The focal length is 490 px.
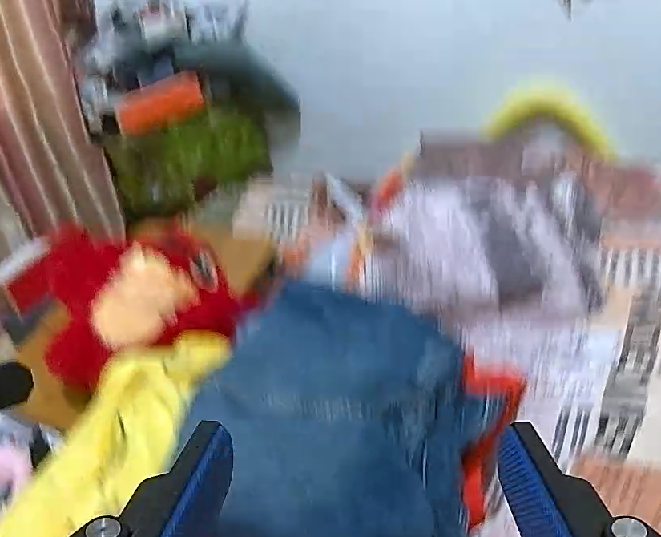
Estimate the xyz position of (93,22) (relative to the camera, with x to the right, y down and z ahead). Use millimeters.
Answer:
(-1015, -1060, 1744)

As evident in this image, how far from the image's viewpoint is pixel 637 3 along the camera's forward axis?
0.988 meters

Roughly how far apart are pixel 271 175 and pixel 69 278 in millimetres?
1347

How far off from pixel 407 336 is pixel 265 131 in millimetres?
1583

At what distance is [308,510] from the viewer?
29.2 centimetres

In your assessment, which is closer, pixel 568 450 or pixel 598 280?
pixel 568 450

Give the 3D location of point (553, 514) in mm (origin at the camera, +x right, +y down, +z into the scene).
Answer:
(41, 45, 76)

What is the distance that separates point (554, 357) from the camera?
49.0cm

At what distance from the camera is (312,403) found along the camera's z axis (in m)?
0.376

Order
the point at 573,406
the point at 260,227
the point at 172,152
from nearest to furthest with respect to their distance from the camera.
1. the point at 573,406
2. the point at 260,227
3. the point at 172,152

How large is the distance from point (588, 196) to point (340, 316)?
0.435 m

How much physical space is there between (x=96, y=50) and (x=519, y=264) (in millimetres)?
1729

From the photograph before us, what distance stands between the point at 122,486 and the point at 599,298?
1.859 feet

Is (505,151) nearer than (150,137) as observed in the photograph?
Yes

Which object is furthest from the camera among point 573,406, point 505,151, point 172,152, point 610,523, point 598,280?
point 172,152

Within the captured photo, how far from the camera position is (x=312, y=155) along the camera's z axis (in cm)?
181.7

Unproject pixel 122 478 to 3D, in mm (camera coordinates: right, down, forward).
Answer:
(-198, 191, 403)

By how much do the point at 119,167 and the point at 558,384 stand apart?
163.3 cm

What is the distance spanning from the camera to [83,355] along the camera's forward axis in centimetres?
58.6

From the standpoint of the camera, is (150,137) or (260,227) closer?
(260,227)

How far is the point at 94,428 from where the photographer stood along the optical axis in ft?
1.588

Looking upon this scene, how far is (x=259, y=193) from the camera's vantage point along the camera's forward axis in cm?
116.8

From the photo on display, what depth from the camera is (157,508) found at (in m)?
0.079
